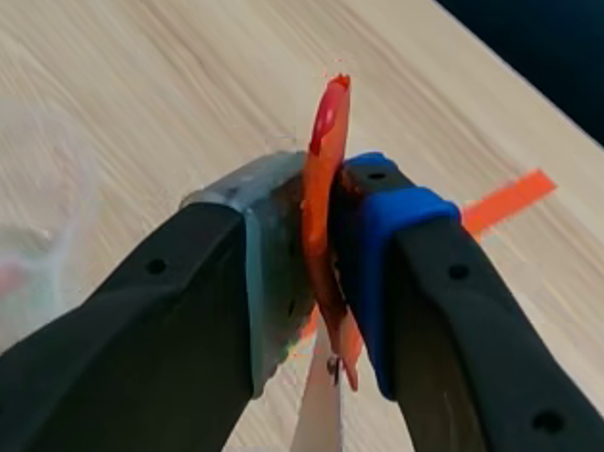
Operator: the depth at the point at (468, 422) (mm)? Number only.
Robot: 70
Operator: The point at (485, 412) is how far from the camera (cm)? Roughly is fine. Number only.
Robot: 7
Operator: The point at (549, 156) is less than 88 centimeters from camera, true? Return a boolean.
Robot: true
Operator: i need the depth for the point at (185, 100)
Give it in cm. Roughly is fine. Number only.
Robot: 50
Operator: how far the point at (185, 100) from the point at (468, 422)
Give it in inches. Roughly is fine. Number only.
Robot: 18
